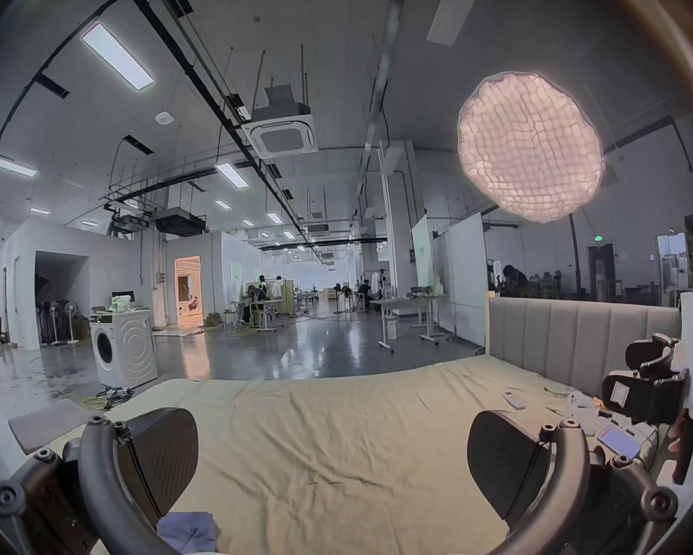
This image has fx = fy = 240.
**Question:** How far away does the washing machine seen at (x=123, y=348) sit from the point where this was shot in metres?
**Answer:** 1.71 m

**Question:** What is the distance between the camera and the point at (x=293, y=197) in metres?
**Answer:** 8.14 m

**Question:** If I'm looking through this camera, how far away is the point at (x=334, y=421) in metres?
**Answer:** 0.75 m

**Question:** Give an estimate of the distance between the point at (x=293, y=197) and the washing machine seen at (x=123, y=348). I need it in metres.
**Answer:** 7.35 m

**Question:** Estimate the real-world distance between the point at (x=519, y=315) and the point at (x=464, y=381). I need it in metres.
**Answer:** 0.44 m

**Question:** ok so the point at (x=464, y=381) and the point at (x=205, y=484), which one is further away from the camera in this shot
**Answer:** the point at (x=464, y=381)

